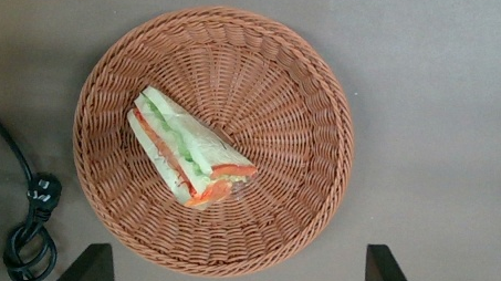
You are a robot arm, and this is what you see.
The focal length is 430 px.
- For a close-range photo scan at the same distance, which of the basket at 236,68 or the sandwich would take more shots to cover completely?
Options: the basket | the sandwich
- the basket
- If a gripper can open just wide enough to grasp the basket at 236,68, can it open wide enough to grasp the sandwich?
Options: no | yes
- yes
